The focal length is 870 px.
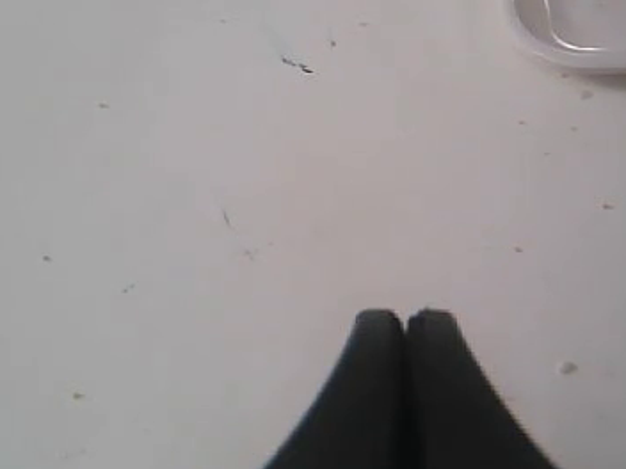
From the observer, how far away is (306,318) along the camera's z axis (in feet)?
0.82

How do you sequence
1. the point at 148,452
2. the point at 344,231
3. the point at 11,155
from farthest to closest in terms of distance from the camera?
the point at 11,155 > the point at 344,231 > the point at 148,452

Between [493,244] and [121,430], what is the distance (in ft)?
0.37

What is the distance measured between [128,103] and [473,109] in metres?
0.12

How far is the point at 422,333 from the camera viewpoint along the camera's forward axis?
0.361 ft

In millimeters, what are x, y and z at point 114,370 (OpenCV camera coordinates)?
(-53, 36, 248)

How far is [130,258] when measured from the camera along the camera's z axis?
0.884 feet

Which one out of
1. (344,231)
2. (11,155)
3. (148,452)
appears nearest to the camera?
(148,452)

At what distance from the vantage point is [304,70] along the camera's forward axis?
310 mm

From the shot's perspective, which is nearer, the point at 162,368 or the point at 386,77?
the point at 162,368

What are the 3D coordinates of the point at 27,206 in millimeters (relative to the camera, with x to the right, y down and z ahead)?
(-89, -9, 286)

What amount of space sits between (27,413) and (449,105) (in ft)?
0.51

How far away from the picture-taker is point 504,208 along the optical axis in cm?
26.3

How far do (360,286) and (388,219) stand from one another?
0.083 feet

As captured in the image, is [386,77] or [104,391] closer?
[104,391]

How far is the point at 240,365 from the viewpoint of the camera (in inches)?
9.58

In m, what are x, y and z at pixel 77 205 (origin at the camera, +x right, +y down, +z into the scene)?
(-0.074, -0.010, 0.284)

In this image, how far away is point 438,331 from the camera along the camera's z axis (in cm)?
11.1

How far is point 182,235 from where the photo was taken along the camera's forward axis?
27.2 cm

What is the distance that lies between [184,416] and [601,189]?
0.453 ft

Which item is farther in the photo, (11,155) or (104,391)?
(11,155)

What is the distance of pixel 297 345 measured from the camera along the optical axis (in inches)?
9.61
